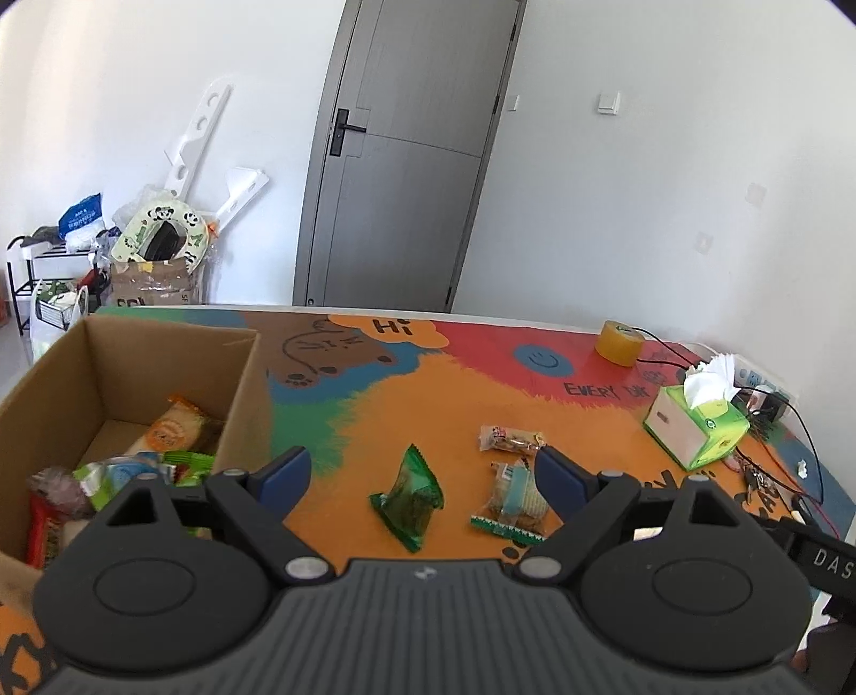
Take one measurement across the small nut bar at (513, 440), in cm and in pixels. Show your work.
True size ≈ 6.2 cm
Endpoints: (478, 437), (546, 444)
Apparent size = sqrt((546 - 478)^2 + (444 - 437)^2) = 68 px
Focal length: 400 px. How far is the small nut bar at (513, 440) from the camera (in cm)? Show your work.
Distance from the camera = focal length * true size / apparent size = 400 * 6.2 / 68 = 36.5 cm
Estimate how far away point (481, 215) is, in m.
1.82
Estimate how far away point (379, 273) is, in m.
1.92
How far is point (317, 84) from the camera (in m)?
1.36
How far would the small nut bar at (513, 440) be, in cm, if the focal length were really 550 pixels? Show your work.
Distance from the camera = focal length * true size / apparent size = 550 * 6.2 / 68 = 50.1 cm
